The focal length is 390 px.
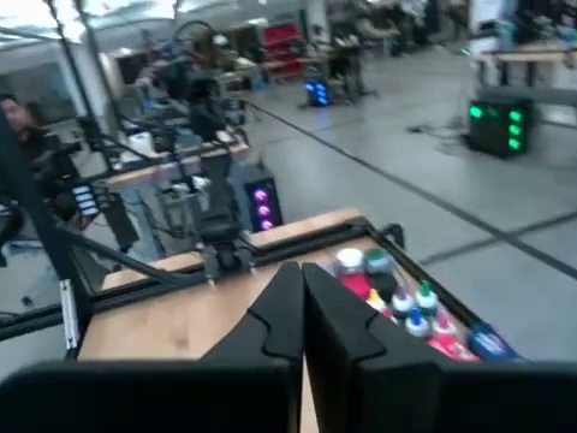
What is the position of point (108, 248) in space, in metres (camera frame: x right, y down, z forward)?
(-0.414, 0.073, 0.874)

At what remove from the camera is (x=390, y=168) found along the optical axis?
3.743 m

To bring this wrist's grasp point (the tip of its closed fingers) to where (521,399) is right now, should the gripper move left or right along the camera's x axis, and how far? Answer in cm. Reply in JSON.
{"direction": "right", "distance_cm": 1.6}

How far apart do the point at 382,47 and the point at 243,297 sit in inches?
227.91

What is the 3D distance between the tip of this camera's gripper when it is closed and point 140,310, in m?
0.885

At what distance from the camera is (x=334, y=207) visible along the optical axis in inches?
124.85

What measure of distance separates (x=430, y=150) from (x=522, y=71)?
103.5 cm

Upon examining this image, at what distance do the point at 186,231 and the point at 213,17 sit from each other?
11.491ft

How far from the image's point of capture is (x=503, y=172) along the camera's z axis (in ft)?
10.694

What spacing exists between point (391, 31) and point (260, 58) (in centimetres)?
197.9

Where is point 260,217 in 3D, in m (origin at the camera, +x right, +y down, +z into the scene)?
(-0.205, 0.004, 2.770)

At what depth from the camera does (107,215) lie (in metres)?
2.207

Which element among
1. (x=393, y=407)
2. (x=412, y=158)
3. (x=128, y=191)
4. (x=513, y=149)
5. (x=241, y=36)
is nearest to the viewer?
(x=393, y=407)

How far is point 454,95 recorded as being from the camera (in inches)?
214.39

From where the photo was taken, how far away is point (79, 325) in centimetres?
85.4

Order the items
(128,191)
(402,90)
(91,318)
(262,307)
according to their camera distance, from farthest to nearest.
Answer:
(402,90) → (128,191) → (91,318) → (262,307)

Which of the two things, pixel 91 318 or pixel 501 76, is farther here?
pixel 501 76

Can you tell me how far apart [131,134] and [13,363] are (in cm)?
169.0

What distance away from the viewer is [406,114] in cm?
526.8

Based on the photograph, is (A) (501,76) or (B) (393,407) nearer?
(B) (393,407)

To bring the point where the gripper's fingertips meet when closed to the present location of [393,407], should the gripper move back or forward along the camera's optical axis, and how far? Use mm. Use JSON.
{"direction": "back", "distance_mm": 61}

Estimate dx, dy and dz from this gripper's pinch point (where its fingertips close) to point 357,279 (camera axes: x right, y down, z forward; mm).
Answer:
(120, 97, 608)

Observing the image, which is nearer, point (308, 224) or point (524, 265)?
point (308, 224)

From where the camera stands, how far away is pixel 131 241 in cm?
232.0

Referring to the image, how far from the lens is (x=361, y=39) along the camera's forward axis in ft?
18.553

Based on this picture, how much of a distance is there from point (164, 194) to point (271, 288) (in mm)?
3469

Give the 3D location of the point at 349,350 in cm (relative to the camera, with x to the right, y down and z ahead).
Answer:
(1.0, 2.2, 6.4)
